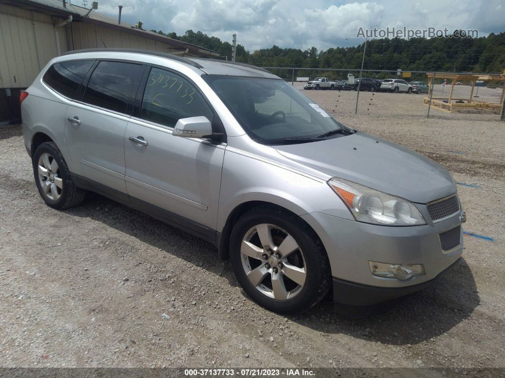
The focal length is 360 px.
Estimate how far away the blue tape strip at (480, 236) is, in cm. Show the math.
Endpoints: (463, 232), (494, 240)
Real size: about 37.9 cm
Size in the image = sqrt((494 - 463)^2 + (240 - 232)^2) = 32 px
Depth = focal length * real size / size in the image = 360 * 37.9 / 32 = 426.4 cm
